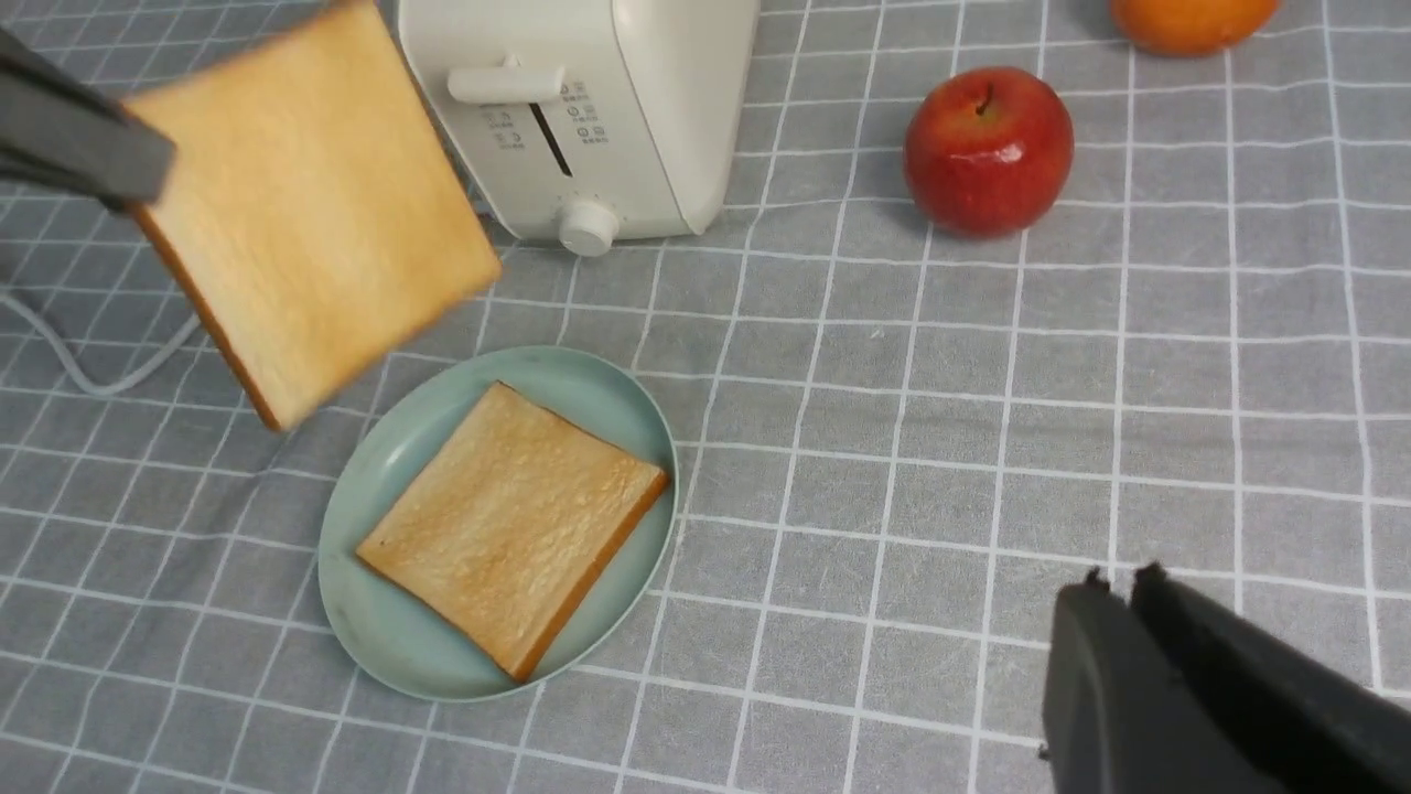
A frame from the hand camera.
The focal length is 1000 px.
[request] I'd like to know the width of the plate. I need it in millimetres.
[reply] 189 millimetres.
